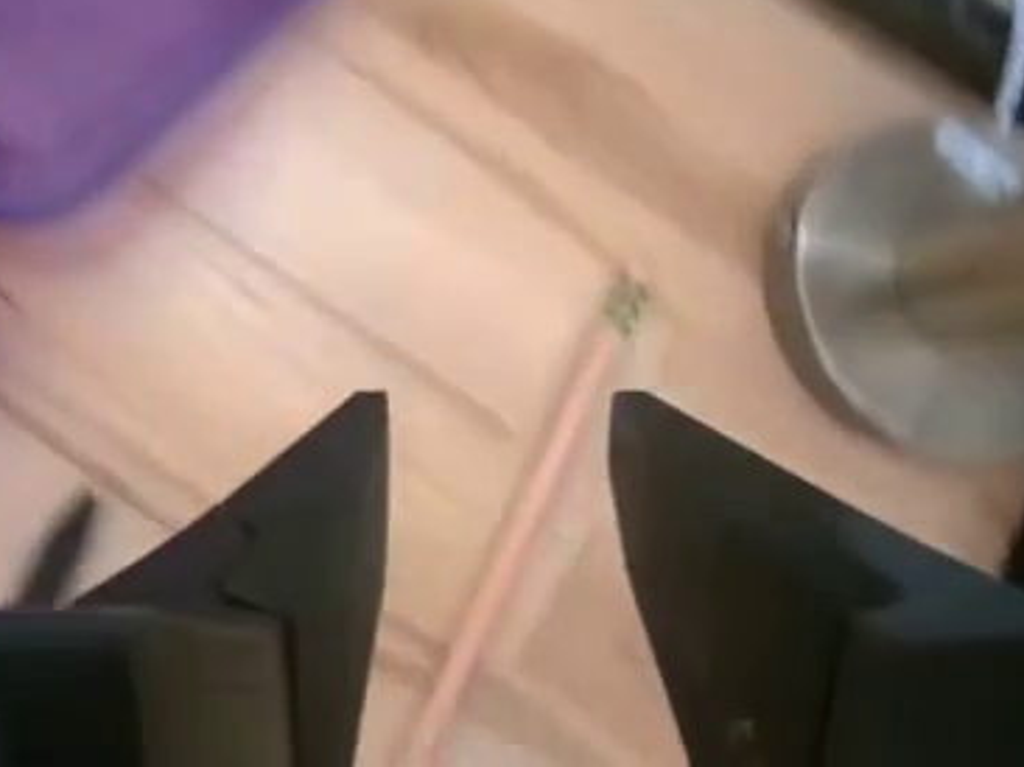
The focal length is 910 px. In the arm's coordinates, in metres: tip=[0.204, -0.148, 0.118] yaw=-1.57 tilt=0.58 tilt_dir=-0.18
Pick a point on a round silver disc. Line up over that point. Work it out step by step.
Round silver disc: at (944, 292)
Going straight down, the gripper lands at: (391, 447)
Gap right in the image: about 0.144 m
Gap up in the image: about 0.041 m
Image right, in the arm's axes = (cos(yaw), sin(yaw)) = (cos(-1.57), sin(-1.57)) = (0.001, -1.000)
Image up, in the arm's axes = (-sin(yaw), cos(yaw)) = (1.000, 0.001)
Move = gap right * image right + gap up * image up = 0.144 * (0.001, -1.000) + 0.041 * (1.000, 0.001) = (0.041, -0.144) m
New position = tip + move = (0.204, -0.148) + (0.041, -0.144) = (0.245, -0.292) m
Distance to move = sqrt(0.041^2 + (-0.144)^2) = 0.150 m
Lined up already (within 0.02 m)? 0.150 >= 0.02, so no
